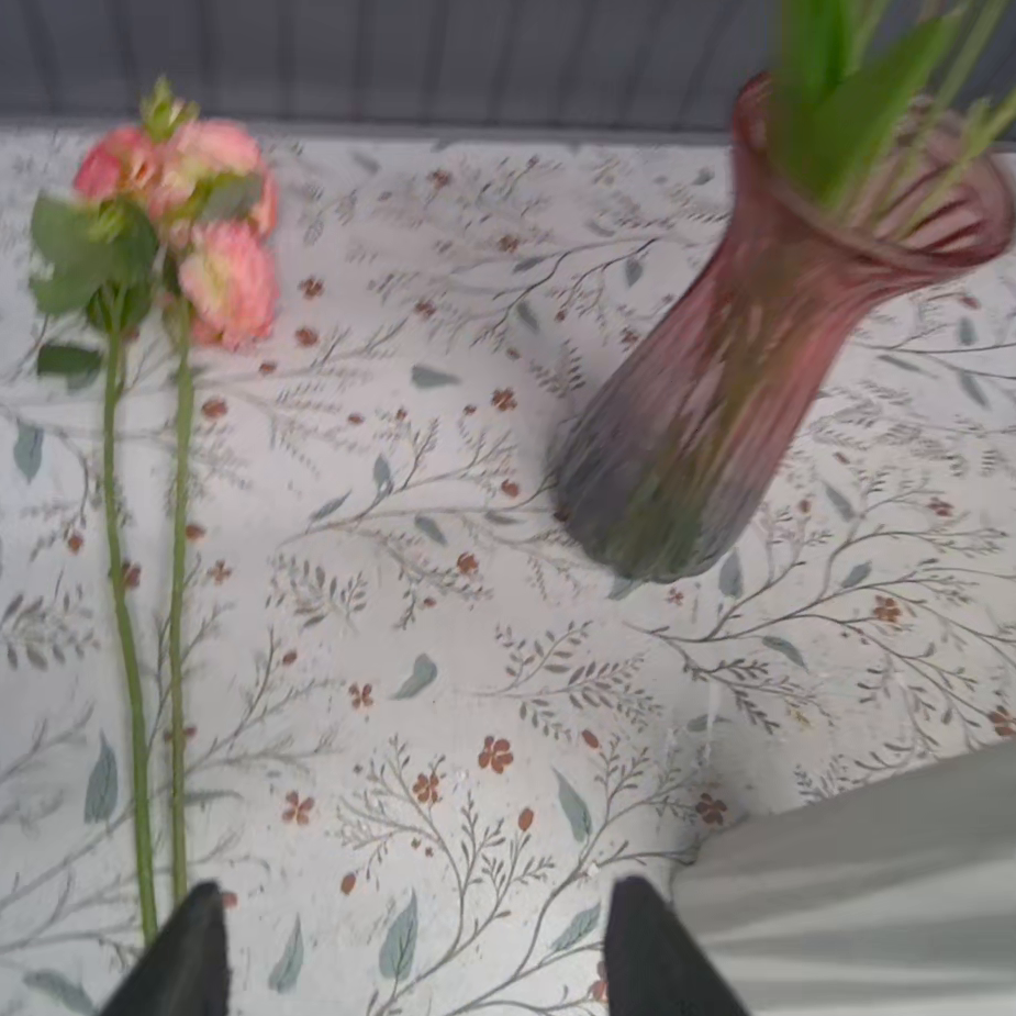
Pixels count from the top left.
* **camera range to the stem at pixel (111, 400):** 39.9 cm
* **estimated width of the pink bloom at pixel (229, 271):** 5.0 cm
* **viewer distance to the pink bloom at pixel (229, 271):** 41.2 cm
